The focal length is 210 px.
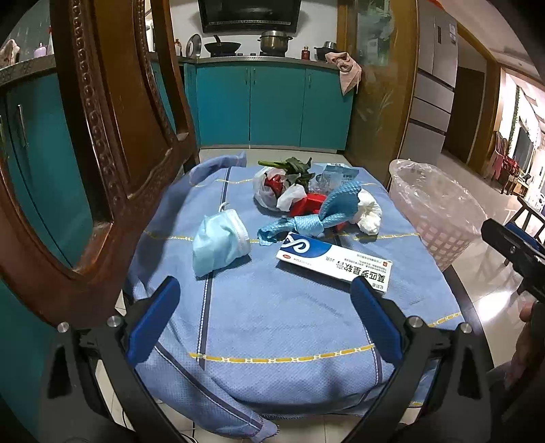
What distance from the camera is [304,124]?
5.104 ft

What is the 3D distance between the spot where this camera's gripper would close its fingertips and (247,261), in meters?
0.122

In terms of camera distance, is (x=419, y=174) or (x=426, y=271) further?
(x=419, y=174)

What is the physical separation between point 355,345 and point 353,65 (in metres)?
1.758

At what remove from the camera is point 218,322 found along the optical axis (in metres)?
0.186

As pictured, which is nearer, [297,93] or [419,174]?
[419,174]

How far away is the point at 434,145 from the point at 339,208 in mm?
2061

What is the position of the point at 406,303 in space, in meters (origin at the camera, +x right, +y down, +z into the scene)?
(0.165, 0.097, 0.187)

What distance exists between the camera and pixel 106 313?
118 mm

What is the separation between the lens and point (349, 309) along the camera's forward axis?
7.68 inches

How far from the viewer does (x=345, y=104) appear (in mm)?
1427

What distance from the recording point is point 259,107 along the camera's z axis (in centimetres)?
146.1

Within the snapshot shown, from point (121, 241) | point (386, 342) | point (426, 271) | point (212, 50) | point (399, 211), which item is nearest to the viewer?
point (386, 342)

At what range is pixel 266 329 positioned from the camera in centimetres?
18.3

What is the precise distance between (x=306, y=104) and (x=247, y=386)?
1714 mm

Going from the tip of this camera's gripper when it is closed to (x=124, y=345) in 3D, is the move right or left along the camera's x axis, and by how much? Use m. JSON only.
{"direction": "left", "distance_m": 0.051}

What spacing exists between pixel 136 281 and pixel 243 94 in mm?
1584

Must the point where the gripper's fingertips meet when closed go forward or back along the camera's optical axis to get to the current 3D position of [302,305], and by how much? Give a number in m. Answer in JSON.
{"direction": "forward", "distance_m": 0.074}

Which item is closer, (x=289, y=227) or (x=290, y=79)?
(x=289, y=227)

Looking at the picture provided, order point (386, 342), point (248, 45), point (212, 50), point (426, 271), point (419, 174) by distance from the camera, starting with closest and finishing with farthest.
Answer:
point (386, 342), point (426, 271), point (419, 174), point (212, 50), point (248, 45)

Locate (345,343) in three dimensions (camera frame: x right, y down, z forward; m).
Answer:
(0.079, 0.119, 0.165)

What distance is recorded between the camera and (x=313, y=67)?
124.5 cm

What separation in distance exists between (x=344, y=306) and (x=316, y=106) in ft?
5.350

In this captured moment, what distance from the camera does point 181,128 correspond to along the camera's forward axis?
35.8cm

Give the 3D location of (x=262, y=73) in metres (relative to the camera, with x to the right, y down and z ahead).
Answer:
(-0.011, -1.092, 1.290)

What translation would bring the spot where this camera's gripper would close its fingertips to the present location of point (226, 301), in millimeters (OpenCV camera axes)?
(-40, 51, 76)

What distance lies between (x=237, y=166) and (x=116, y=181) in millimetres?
347
